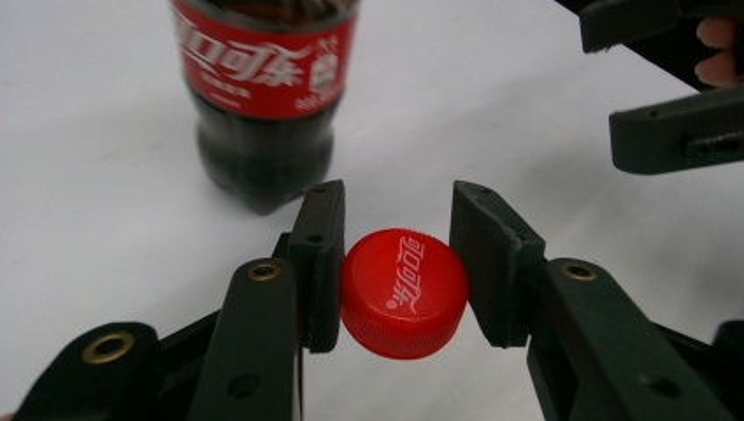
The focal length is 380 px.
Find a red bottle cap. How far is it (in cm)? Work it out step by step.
Pixel: (404, 292)
Endpoints: (404, 228), (404, 358)
Apparent span = 358 - 228 = 130 px
True span ~ 3.1 cm
Depth = focal length * true span / apparent span = 380 * 3.1 / 130 = 9.1 cm
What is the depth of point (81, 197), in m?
0.169
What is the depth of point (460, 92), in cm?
27.9
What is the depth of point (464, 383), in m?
0.163
